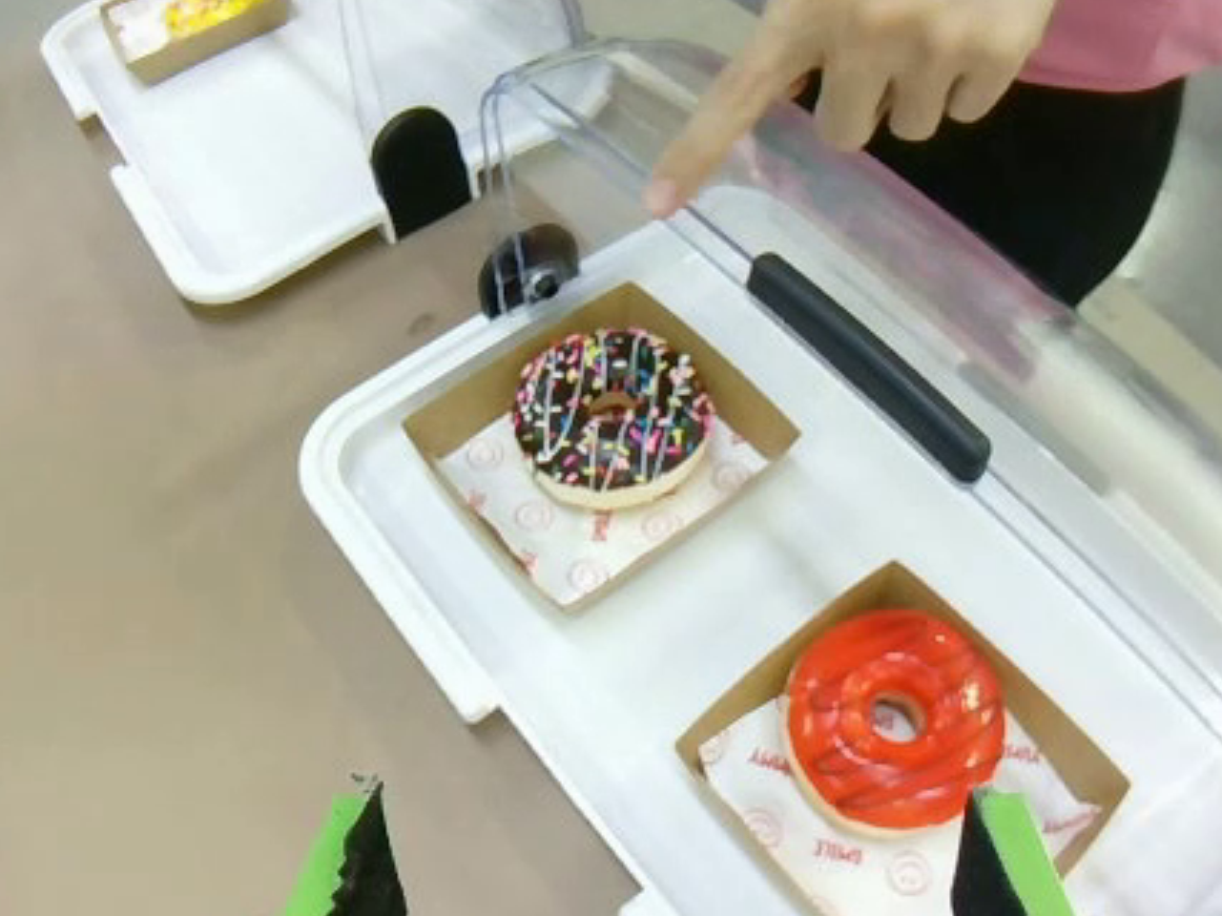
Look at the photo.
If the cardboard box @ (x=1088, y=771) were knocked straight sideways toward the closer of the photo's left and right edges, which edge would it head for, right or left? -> Right.
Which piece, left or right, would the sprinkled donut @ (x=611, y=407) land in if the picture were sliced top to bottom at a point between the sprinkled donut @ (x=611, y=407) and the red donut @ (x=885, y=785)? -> Left.
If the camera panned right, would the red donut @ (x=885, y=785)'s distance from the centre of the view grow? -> No.
